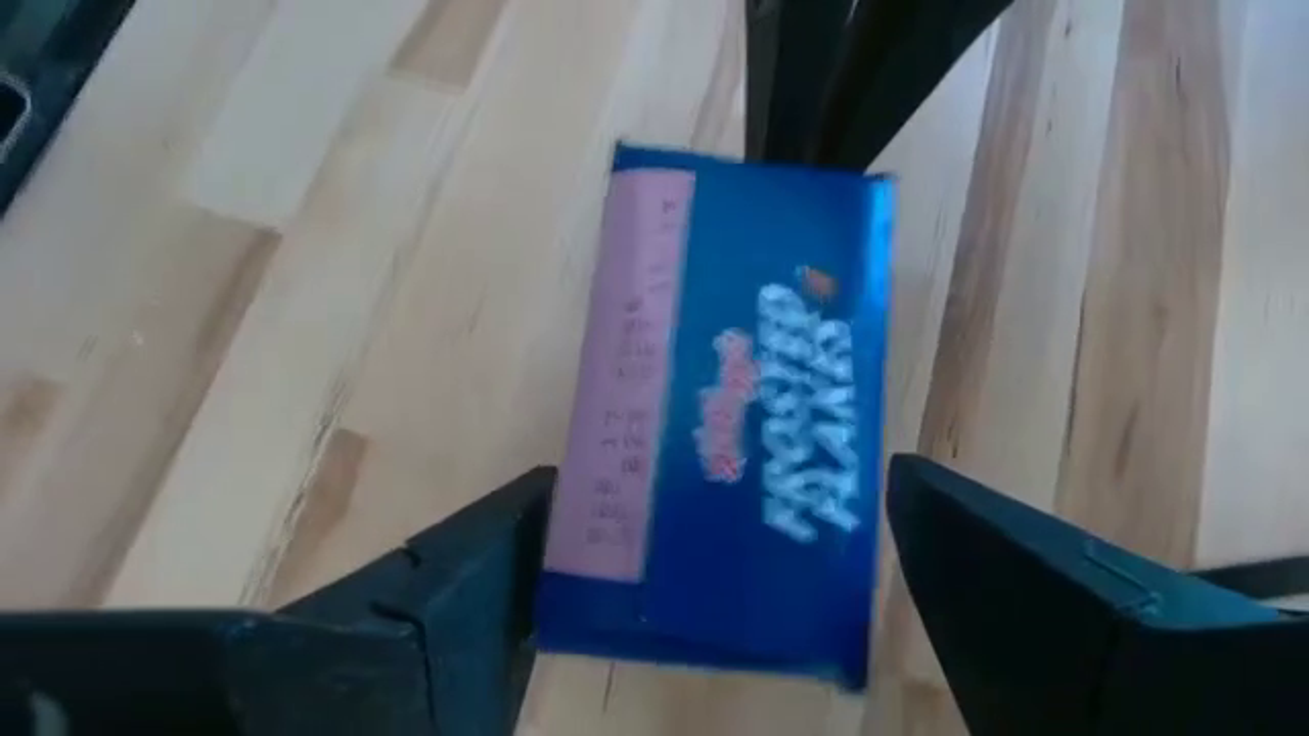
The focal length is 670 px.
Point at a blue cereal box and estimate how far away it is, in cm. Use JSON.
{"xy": [710, 544], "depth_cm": 8.1}
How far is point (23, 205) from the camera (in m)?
0.226
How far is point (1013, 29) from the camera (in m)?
0.249
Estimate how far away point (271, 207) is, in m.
0.227
